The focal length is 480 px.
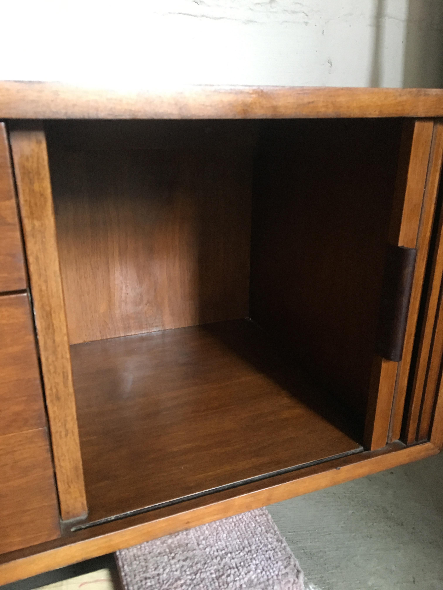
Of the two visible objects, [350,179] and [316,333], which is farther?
[316,333]

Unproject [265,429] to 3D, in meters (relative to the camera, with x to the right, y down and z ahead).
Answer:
(0.06, 0.19, 0.67)

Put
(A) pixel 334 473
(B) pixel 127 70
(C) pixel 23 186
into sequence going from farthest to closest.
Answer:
(B) pixel 127 70, (A) pixel 334 473, (C) pixel 23 186

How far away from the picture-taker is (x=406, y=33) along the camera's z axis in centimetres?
106

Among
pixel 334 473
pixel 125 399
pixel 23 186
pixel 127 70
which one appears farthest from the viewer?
pixel 127 70

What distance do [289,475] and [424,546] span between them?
36cm

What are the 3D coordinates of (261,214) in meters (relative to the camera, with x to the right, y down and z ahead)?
(0.08, -0.16, 0.92)

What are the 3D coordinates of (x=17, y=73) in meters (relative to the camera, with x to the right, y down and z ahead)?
(-0.35, -0.38, 0.82)

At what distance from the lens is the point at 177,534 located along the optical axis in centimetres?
73

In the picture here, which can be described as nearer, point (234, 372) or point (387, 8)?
point (234, 372)

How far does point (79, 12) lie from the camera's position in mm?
817

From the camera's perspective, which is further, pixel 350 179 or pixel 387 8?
pixel 387 8

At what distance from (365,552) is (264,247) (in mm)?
549

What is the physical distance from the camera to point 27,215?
15.9 inches

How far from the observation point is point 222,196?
939mm

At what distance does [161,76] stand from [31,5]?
0.24m

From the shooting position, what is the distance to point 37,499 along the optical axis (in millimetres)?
477

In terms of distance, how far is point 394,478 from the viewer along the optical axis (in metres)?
0.92

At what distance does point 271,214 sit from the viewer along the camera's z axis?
88 centimetres

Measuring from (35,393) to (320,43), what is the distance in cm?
92

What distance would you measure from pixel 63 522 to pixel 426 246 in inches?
20.3

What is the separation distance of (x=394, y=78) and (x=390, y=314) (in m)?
0.74

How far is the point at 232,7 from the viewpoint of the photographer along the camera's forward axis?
907 millimetres
